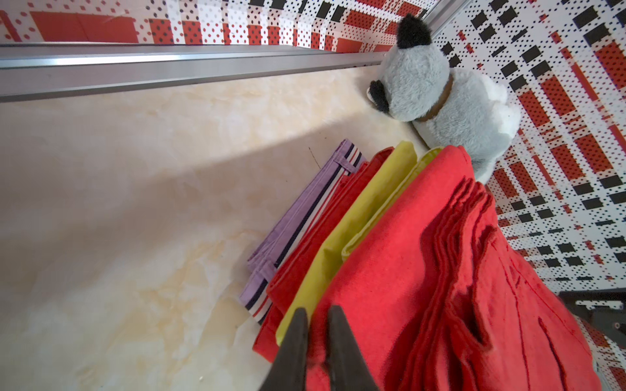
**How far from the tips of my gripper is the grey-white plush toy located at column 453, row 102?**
Estimated at 0.370 m.

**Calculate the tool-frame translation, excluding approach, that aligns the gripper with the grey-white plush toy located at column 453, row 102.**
Move the gripper 0.213 m to the right and 0.053 m up.

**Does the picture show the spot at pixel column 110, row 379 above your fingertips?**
No.

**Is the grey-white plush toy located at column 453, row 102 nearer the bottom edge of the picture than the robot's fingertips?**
No.

